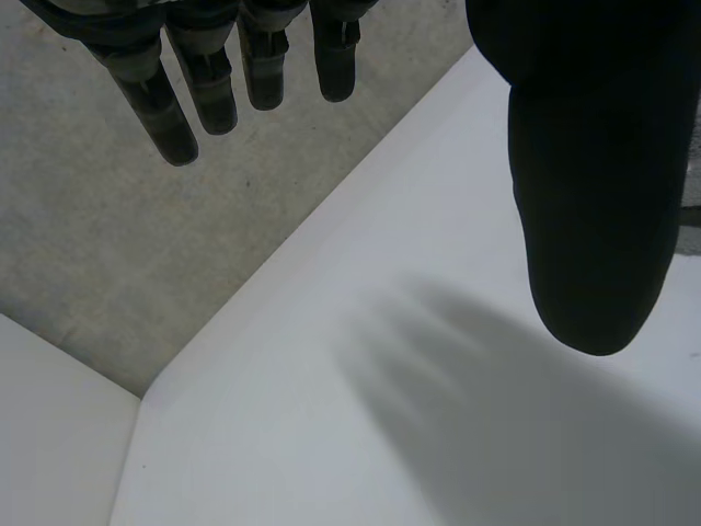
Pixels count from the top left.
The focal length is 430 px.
How far away from the viewer does the spot at (83, 145) sit?
A: 56.8cm
B: 93.8cm
A: 56.8cm
Depth estimate for the spot at (103, 447), please.
A: 51.9cm
B: 108.2cm
A: 51.9cm
How distant is the spot at (103, 447) from the spot at (83, 145)?
A: 39.0cm
B: 80.3cm
C: 165.3cm
D: 18.9cm
A: 39.0cm
How much distance separates the camera from the spot at (52, 70)?
A: 53.8cm
B: 28.4cm
C: 101.9cm
A: 53.8cm
distance from camera to the spot at (171, 414)?
A: 52.7cm
B: 31.4cm
C: 18.7cm
A: 52.7cm
Distance, the spot at (32, 265) to the spot at (171, 414)?
A: 41.3cm
B: 83.7cm
C: 58.8cm
D: 29.0cm
D: 29.0cm
Along the viewing direction, how far away is the spot at (32, 265)?
A: 100.5cm
B: 58.6cm
C: 172.4cm
D: 295.9cm
B: 58.6cm
what depth is the spot at (145, 321) at
A: 64.9cm
B: 110.7cm
A: 64.9cm
